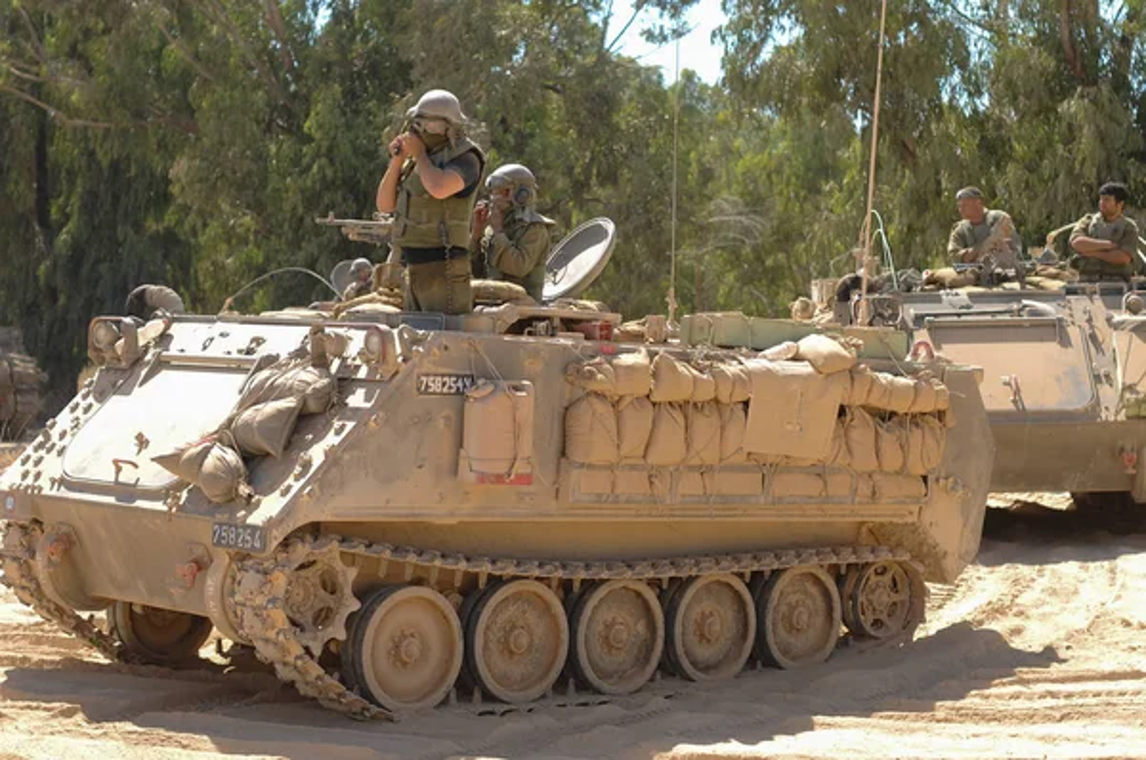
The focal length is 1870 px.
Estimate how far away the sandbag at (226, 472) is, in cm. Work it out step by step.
Edges: (219, 442), (219, 504)
Physical size ≈ 26.4 cm
Size in pixels = 504 - 442 = 62 px
Distance = focal length * physical size / size in pixels = 1870 * 26.4 / 62 = 796.3 cm
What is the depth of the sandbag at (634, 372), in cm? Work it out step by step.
Edges: (639, 348), (639, 396)
Physical size ≈ 23.4 cm
Size in pixels = 396 - 348 = 48 px
Distance = focal length * physical size / size in pixels = 1870 * 23.4 / 48 = 911.6 cm
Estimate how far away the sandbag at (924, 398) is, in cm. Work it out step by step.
Edges: (922, 380), (922, 413)
Physical size ≈ 18.5 cm
Size in pixels = 413 - 380 = 33 px
Distance = focal length * physical size / size in pixels = 1870 * 18.5 / 33 = 1048.3 cm
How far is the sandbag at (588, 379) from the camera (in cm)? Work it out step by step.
Edges: (565, 377), (615, 377)
Physical size ≈ 23.7 cm
Size in pixels = 615 - 565 = 50 px
Distance = focal length * physical size / size in pixels = 1870 * 23.7 / 50 = 886.4 cm
